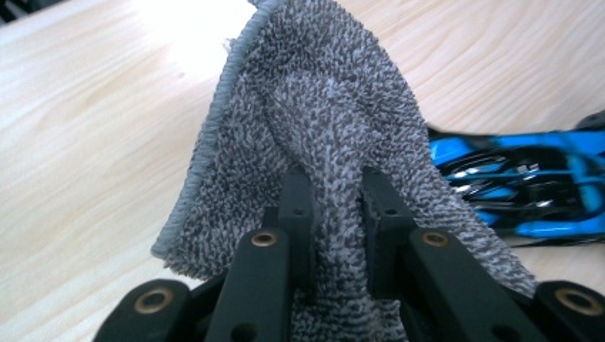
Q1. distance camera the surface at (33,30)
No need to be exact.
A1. 25 cm

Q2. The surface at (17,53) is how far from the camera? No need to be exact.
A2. 24 cm

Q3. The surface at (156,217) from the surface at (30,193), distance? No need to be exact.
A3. 8 cm

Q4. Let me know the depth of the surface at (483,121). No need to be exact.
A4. 22 cm

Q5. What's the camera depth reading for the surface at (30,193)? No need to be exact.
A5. 19 cm

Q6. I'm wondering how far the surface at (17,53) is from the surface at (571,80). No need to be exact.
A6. 42 cm

